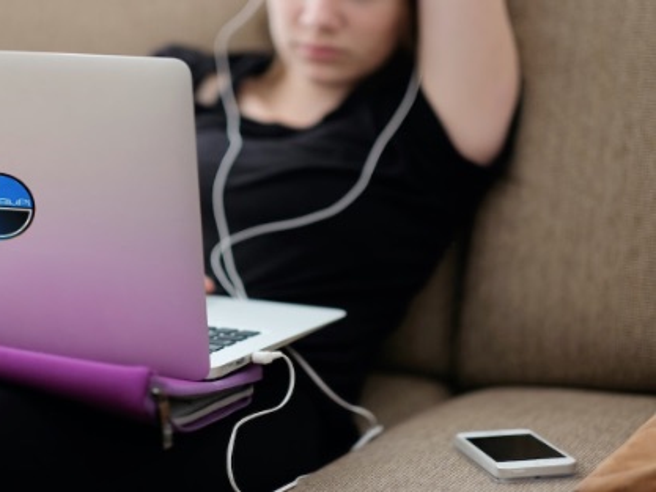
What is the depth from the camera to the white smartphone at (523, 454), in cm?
142.3
